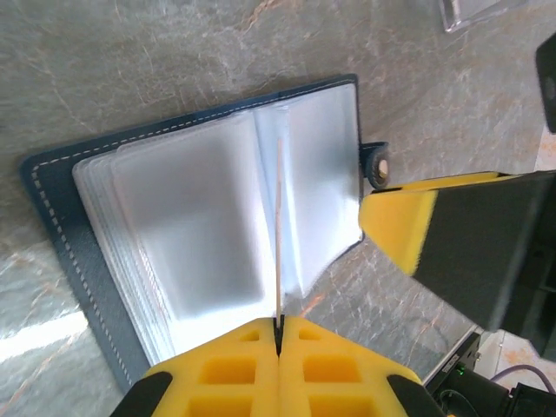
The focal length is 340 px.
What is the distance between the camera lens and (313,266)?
0.18 m

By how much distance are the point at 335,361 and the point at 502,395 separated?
1.531ft

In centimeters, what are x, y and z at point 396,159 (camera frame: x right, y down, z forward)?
(8.7, -3.5, 24.2)

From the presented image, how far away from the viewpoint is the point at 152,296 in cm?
12.4

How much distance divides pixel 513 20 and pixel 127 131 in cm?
40.1

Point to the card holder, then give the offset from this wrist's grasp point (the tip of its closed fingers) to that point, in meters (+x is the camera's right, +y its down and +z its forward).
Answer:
[56,217], offset (-0.068, -0.032, 0.010)

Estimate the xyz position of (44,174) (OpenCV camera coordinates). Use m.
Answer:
(-0.067, -0.010, 0.099)

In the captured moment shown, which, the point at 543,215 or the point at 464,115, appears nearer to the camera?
the point at 543,215

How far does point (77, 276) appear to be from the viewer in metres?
0.11

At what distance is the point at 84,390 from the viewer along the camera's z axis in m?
0.13

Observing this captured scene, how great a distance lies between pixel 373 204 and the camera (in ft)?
0.51

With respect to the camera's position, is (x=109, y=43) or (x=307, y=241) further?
(x=307, y=241)

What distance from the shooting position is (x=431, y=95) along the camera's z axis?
0.842 ft

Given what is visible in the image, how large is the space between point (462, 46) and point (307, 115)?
7.91 inches

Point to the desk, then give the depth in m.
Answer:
(130, 52), 0.111 m

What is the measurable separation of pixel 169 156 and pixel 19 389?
0.09 meters

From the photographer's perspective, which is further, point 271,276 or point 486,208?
point 271,276

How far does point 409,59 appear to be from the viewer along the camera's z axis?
0.737 ft

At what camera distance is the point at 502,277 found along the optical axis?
0.12m
